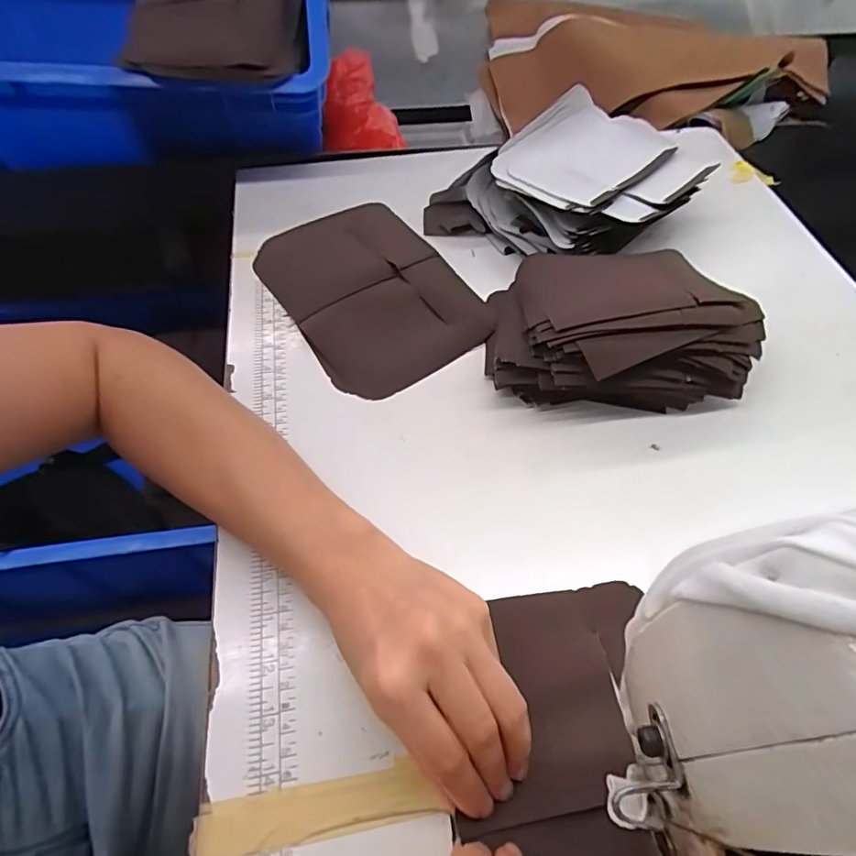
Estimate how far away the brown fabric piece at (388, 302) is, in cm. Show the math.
Opposite edges: (320, 218), (430, 375)
Physical size ≈ 15.7 cm
Size in pixels = √((430 − 320)² + (375 − 218)²) = 192 px
Focal length ≈ 530 px
Depth = focal length × physical size / size in pixels = 530 × 15.7 / 192 = 43.3 cm
